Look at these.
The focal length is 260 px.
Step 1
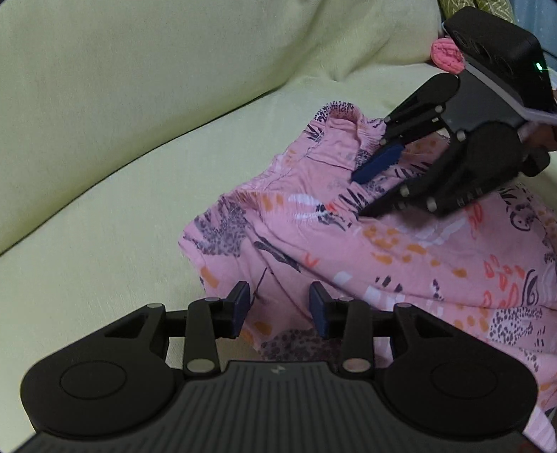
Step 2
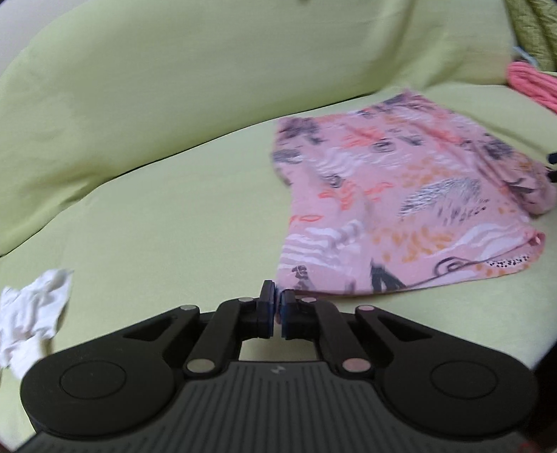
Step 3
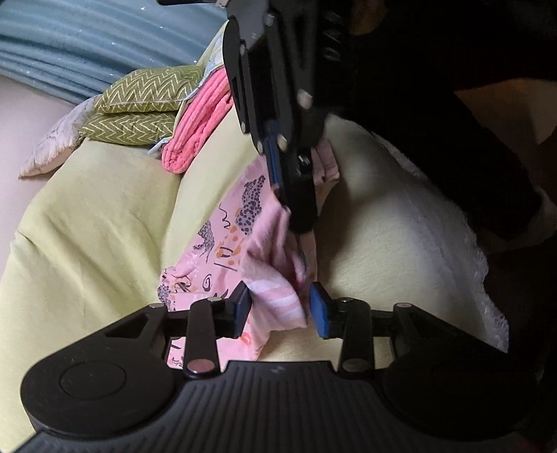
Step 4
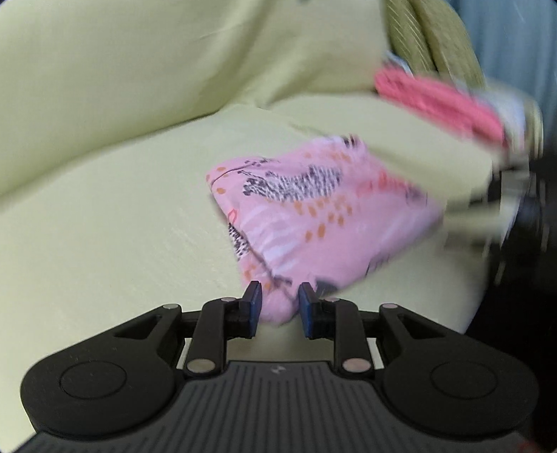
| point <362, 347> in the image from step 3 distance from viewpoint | 2.7 in |
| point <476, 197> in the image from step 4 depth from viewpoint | 9.5 in |
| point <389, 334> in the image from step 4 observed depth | 3.0 in |
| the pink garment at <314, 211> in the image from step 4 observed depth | 10.9 in |
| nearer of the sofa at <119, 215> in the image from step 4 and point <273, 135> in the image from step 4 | The sofa at <119, 215> in the image from step 4 |
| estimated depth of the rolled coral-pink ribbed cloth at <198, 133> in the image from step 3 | 29.7 in |
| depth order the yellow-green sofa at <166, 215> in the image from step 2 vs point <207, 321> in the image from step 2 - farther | The yellow-green sofa at <166, 215> in the image from step 2 |
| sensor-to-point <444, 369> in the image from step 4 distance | 2.0 in |
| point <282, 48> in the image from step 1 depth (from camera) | 14.7 in |
